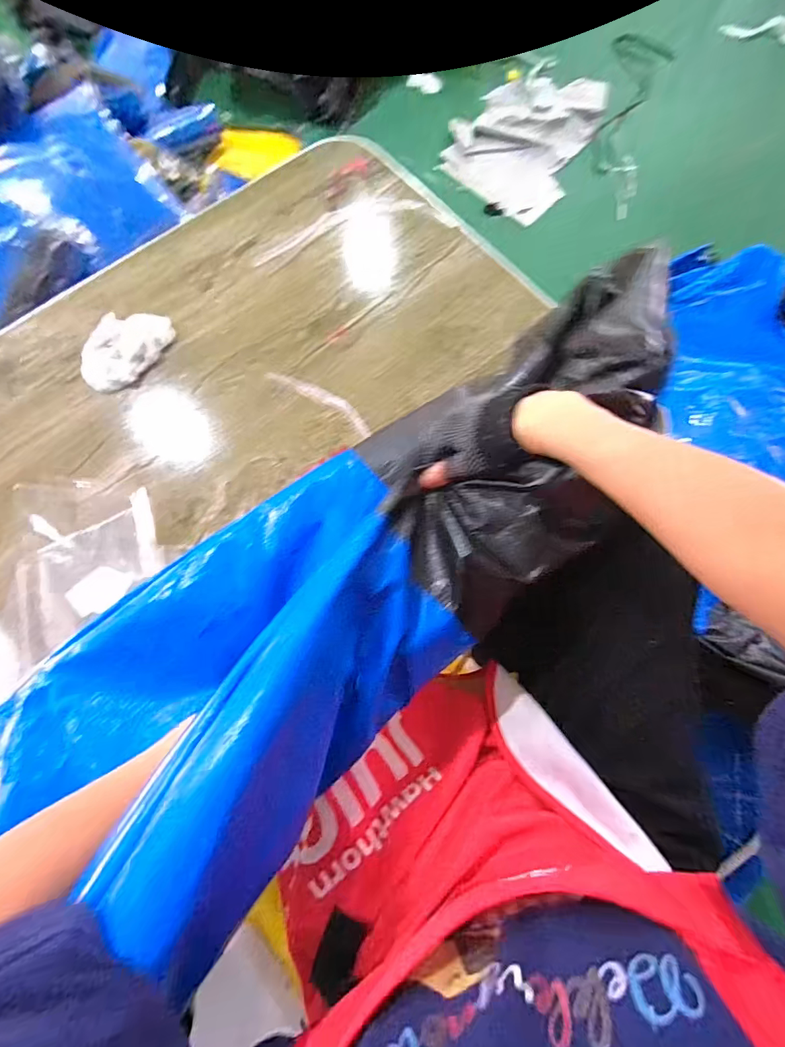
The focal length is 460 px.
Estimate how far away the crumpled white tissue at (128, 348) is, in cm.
51.0
